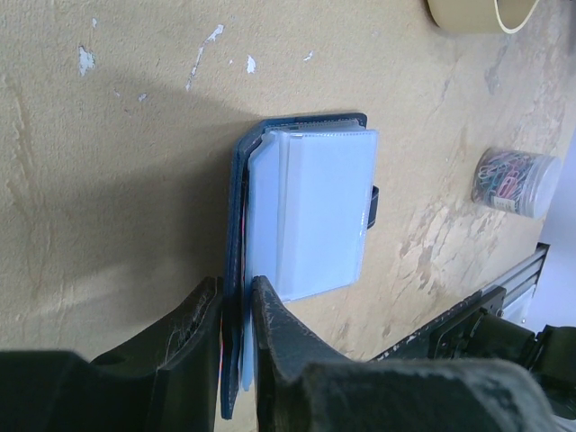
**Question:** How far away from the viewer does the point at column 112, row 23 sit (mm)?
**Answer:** 127

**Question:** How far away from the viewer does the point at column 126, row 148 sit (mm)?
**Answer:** 142

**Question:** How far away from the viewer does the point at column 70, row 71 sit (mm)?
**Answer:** 122

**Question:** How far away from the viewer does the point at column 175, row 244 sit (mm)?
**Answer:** 169

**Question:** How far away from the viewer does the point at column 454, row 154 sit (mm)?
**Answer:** 343

